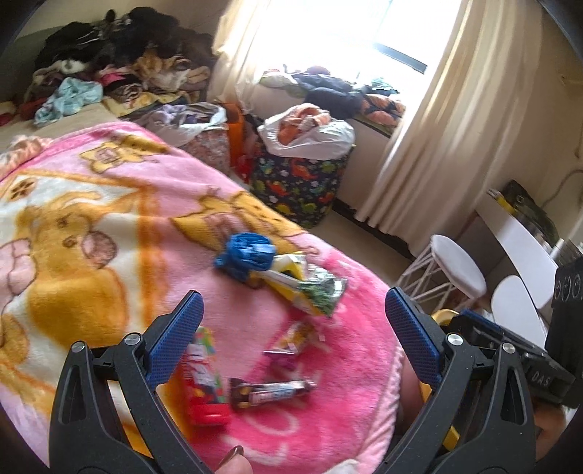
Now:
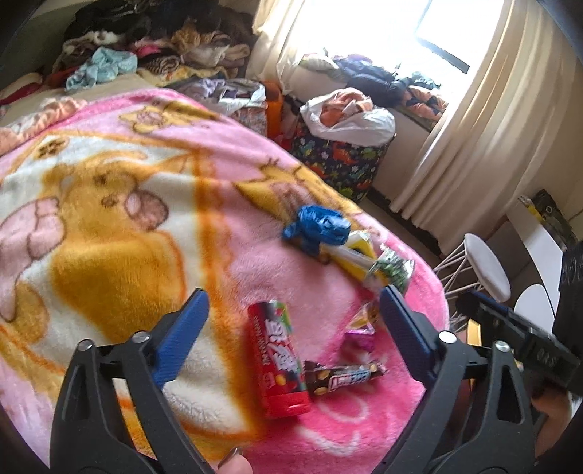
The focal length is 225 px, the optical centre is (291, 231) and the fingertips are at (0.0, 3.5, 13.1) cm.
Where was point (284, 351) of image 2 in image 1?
[203, 368]
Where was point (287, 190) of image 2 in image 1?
[220, 221]
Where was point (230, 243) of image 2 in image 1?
[166, 275]
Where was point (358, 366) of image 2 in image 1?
[280, 383]
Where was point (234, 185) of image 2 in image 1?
[172, 220]
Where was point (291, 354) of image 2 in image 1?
[210, 371]
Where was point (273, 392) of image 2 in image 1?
[193, 403]
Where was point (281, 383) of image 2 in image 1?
[200, 396]
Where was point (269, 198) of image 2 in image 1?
[202, 230]
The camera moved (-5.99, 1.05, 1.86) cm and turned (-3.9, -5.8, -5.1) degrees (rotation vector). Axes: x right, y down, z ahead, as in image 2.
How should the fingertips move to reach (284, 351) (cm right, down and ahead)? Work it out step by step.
Same point in image 1: (203, 368)
Lens distortion: too large to triangulate
Depth by eye ≈ 14.1 cm
Right of the camera ≈ -0.5 cm
Down from the camera ≈ 8.3 cm
Offset = (right, down, depth) - fingertips = (-0.5, 8.3, 14.1) - (0.0, 3.5, 13.1) = (-0.5, 4.8, 1.0) cm
Between the fingers? no
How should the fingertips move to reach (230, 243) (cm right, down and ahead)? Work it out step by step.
Same point in image 1: (166, 275)
Lens distortion: too large to triangulate
Depth by eye ≈ 21.7 cm
Right of the camera = (x - centre x) * depth / focal length = (230 - 291) * 21.7 / 225 = -5.9 cm
Down from the camera = (y - centre y) * depth / focal length = (243 - 231) * 21.7 / 225 = 1.2 cm
Offset = (right, down, depth) - fingertips = (-5.9, 1.2, 21.7) - (0.0, 3.5, 13.1) = (-5.9, -2.3, 8.6) cm
Between the fingers? no
